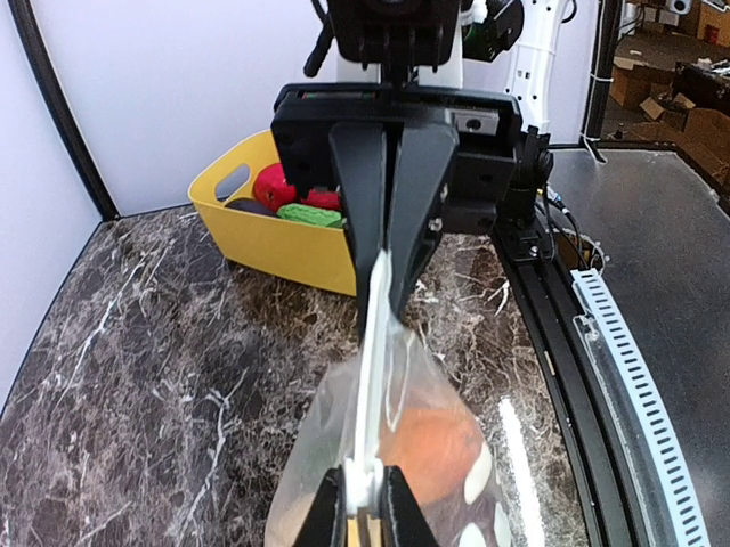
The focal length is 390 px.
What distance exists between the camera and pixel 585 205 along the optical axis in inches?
21.05

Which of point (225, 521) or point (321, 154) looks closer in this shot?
point (321, 154)

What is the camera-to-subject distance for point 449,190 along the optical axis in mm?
165

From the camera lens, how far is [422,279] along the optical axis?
18.59 inches

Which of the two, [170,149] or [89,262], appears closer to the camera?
[89,262]

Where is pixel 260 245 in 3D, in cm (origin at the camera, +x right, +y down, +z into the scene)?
(-11.1, -3.5, 44.8)

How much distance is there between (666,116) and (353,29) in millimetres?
3508

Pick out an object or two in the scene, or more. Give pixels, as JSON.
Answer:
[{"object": "red toy", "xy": [273, 181]}]

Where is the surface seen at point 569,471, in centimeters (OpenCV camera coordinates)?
(19.2, 17.6, 28.5)

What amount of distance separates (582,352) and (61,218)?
857 millimetres

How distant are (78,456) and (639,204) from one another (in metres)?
0.874

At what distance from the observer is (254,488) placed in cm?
31.3

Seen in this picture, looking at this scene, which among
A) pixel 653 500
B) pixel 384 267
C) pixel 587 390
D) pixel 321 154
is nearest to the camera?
pixel 384 267

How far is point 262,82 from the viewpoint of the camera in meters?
0.593

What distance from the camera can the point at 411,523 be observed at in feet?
0.212

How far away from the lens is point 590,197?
54.8 centimetres

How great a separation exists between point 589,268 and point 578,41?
1.379ft

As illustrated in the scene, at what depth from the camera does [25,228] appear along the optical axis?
1.641ft
